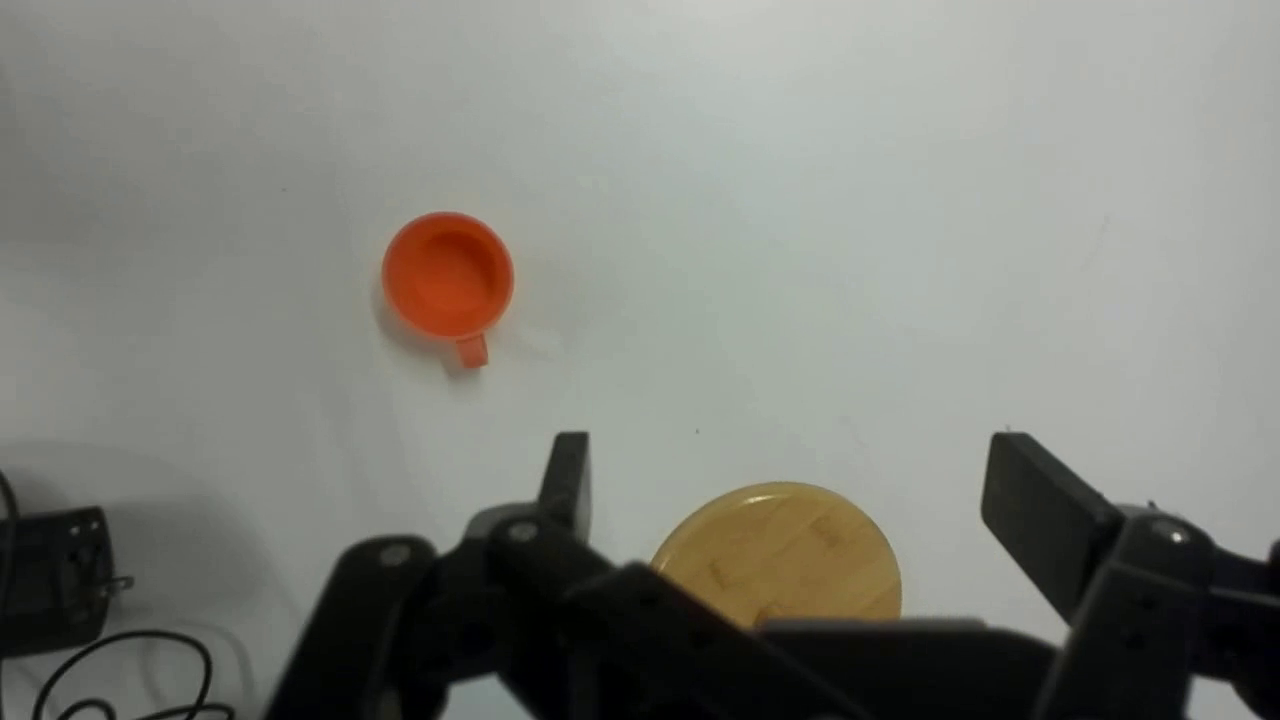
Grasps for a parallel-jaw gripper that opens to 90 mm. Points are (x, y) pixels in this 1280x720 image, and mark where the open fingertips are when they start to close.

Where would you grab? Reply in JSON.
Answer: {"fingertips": [[403, 337], [521, 227]]}

